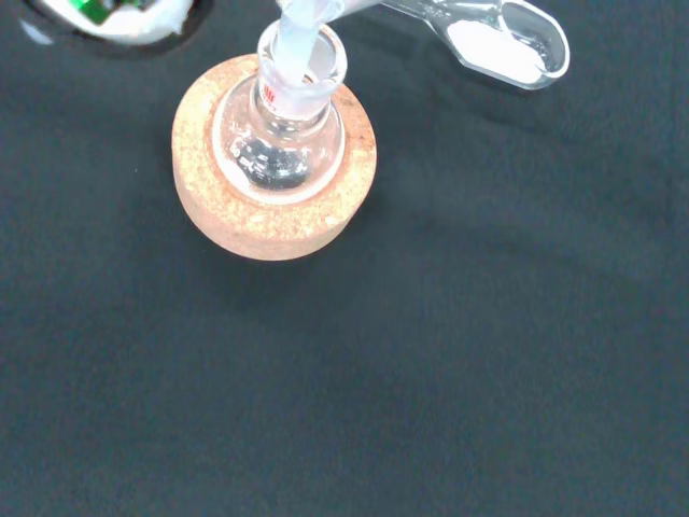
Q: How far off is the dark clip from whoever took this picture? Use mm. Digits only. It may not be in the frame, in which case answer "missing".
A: missing
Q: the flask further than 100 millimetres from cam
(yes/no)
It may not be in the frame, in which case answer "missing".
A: Yes.
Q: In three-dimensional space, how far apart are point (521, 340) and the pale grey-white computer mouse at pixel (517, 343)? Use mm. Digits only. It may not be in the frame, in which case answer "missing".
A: missing
